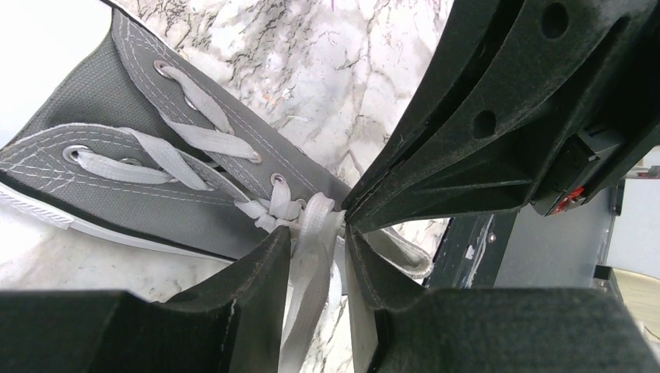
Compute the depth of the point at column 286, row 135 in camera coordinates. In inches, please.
8.8 in.

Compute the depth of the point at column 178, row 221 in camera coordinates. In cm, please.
15.2 cm.

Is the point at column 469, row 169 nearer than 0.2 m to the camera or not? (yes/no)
Yes.

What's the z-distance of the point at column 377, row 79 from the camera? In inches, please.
10.9 in.

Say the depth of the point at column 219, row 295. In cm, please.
7.4 cm.

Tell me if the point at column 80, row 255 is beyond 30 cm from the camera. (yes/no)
No.

